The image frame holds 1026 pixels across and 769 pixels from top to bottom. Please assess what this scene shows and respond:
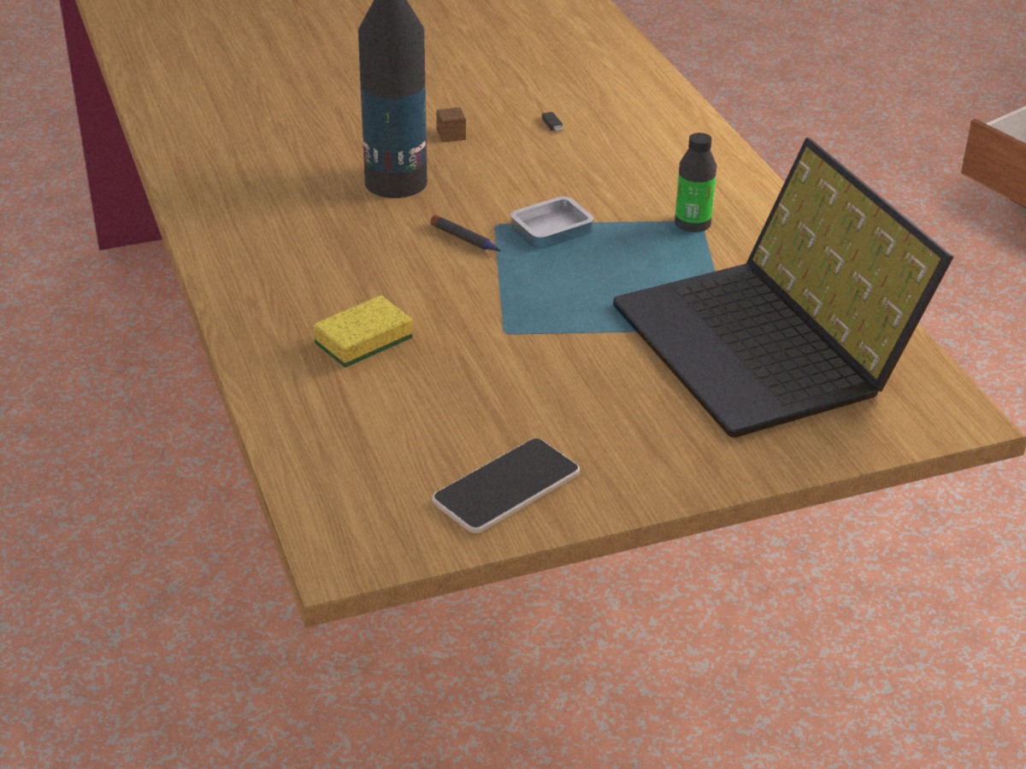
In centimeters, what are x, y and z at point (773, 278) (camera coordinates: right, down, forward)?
(33.3, -13.6, 217.7)

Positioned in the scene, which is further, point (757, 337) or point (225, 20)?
point (225, 20)

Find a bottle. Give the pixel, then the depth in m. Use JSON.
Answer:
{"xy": [696, 185], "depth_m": 2.260}

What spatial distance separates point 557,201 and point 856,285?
470mm

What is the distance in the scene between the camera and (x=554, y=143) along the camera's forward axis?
98.32 inches

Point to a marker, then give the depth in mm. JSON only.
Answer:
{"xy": [462, 233], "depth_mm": 2270}

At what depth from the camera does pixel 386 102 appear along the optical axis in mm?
2277

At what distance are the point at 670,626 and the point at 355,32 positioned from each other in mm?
1084

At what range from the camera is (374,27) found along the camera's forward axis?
2.228 m

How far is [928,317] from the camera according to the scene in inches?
130.48

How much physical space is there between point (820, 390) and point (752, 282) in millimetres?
234

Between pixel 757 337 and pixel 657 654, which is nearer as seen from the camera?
pixel 757 337

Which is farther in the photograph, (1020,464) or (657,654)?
(1020,464)

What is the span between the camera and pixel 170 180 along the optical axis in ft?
7.863

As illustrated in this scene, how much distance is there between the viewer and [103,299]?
3326 millimetres

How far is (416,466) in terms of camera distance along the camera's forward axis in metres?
1.905

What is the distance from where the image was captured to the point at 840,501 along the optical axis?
2.874m

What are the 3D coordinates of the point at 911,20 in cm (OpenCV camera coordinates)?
(102.7, -93.7, 438.5)

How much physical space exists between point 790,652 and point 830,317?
0.709 metres
